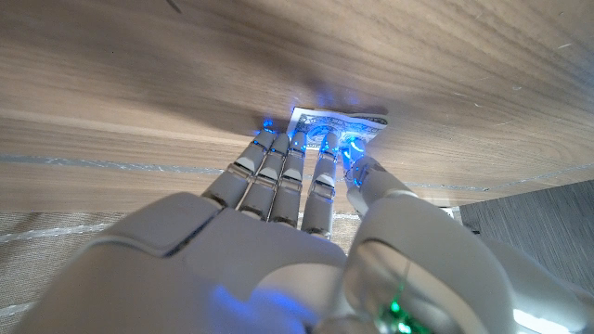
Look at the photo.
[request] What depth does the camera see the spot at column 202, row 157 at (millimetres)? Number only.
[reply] 220
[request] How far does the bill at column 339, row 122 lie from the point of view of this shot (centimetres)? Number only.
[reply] 17.0
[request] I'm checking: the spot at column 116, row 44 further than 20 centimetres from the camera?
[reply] No.
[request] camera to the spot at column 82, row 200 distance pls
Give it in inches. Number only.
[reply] 13.1
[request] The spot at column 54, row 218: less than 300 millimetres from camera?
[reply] No.
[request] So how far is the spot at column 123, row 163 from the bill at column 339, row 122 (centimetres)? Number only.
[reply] 22.7
